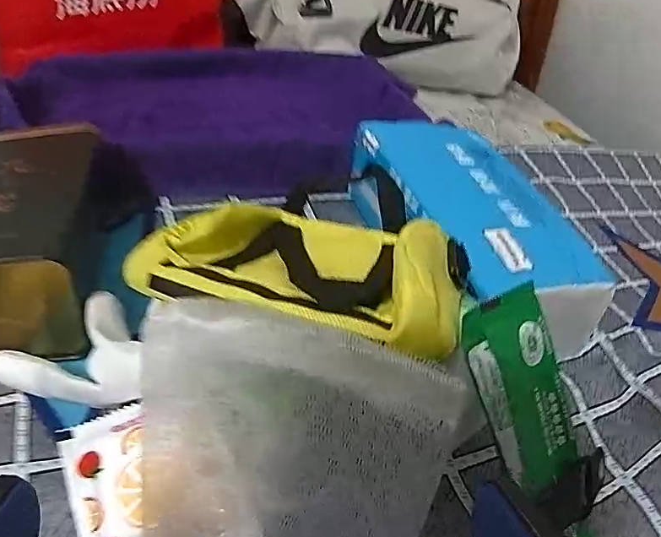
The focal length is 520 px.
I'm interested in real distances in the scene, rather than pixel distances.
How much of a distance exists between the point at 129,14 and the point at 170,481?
0.44 m

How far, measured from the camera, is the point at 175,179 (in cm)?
30.8

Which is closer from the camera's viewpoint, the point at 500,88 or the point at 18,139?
the point at 18,139

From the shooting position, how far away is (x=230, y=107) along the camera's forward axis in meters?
0.42

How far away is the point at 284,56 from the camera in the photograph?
1.562ft

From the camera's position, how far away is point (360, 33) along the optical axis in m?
0.49

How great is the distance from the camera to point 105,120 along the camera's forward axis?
383 mm

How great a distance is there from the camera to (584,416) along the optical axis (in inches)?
9.13

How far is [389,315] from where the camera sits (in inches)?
5.69

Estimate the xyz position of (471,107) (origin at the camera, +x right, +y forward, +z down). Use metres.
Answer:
(0.156, 0.535, -0.176)

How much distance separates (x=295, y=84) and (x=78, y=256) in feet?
1.09

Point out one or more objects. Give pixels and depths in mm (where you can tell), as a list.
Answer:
- translucent white mesh pouch (300, 455)
- dark gold-edged box (5, 245): 177 mm
- white glove (114, 366): 173 mm
- yellow drawstring bag (310, 269): 173 mm
- fruit-print sachet (105, 497): 157 mm

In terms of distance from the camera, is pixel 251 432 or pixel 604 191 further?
pixel 604 191

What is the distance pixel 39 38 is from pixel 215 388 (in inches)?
17.50

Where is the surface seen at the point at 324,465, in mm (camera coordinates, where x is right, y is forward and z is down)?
(-1, 134, 53)

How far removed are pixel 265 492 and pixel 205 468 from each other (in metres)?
0.02

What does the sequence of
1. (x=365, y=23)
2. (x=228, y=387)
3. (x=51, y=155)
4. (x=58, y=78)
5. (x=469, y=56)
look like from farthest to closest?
1. (x=469, y=56)
2. (x=365, y=23)
3. (x=58, y=78)
4. (x=51, y=155)
5. (x=228, y=387)

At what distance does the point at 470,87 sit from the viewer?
56.6cm
